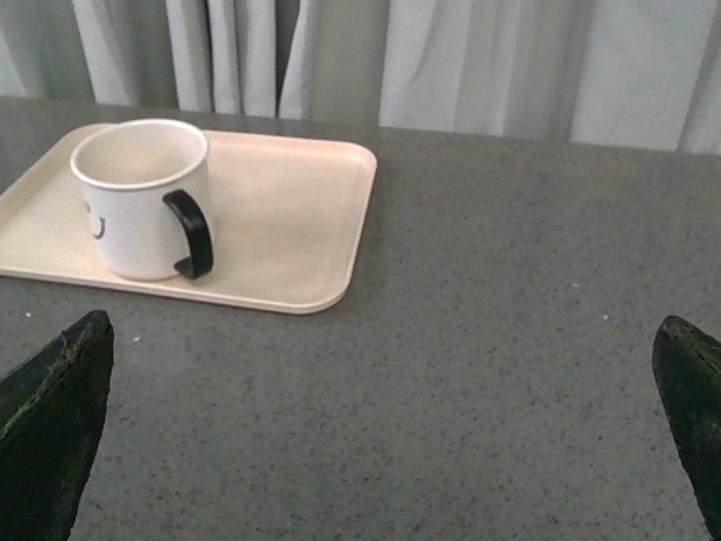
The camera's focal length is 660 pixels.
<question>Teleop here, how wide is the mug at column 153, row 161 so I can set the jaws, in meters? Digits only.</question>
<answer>0.08</answer>
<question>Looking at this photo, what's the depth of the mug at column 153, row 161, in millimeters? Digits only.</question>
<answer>502</answer>
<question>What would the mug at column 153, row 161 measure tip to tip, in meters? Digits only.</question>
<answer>0.12</answer>
